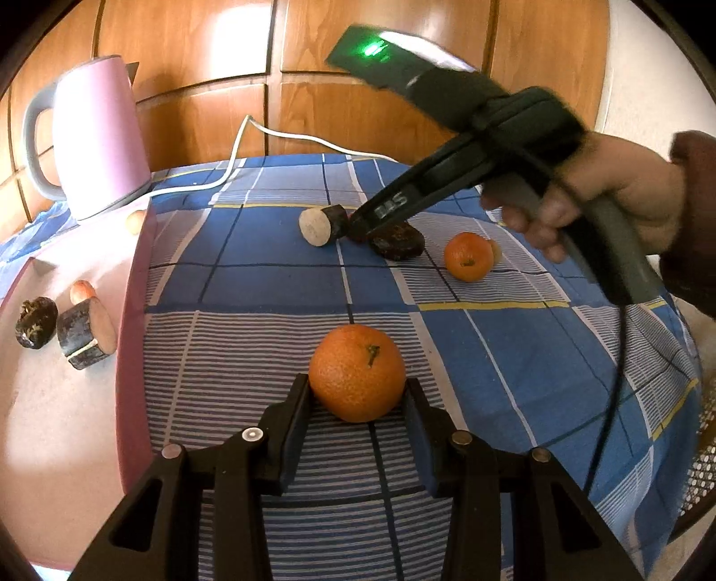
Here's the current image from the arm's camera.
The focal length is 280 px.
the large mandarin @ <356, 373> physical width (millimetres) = 40
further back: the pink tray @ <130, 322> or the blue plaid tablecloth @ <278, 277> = blue plaid tablecloth
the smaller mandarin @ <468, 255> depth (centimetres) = 18.7
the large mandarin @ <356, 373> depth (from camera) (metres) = 0.099
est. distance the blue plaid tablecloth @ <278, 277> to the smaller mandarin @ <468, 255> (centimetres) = 13.7
